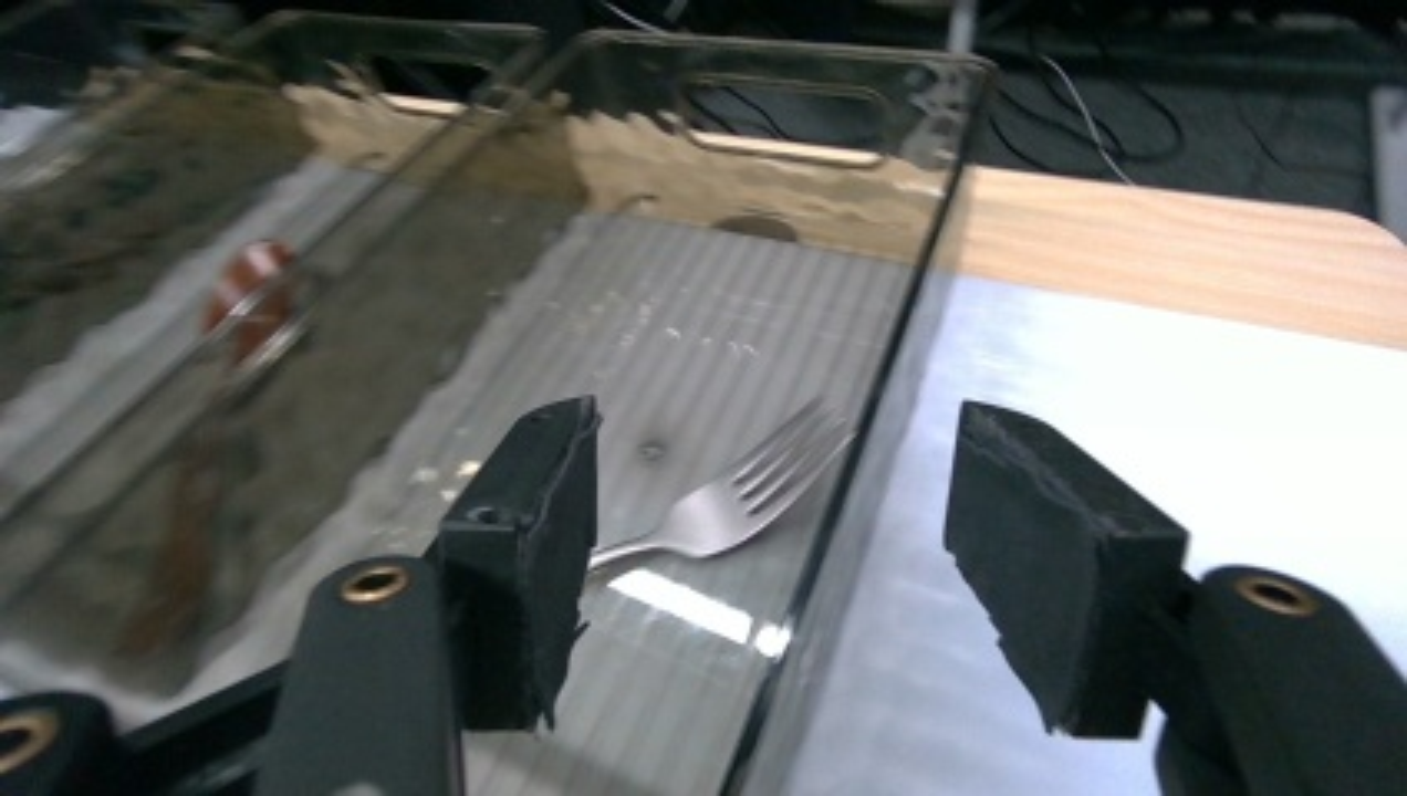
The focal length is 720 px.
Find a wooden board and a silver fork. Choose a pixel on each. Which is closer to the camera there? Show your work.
Wooden board: pixel (1199, 250), depth ≈ 26.8 cm
Silver fork: pixel (741, 499), depth ≈ 22.2 cm
Compare the depths: 22.2 < 26.8
Closer: silver fork
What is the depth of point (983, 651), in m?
0.185
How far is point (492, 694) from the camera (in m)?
0.071
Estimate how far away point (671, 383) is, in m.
0.260
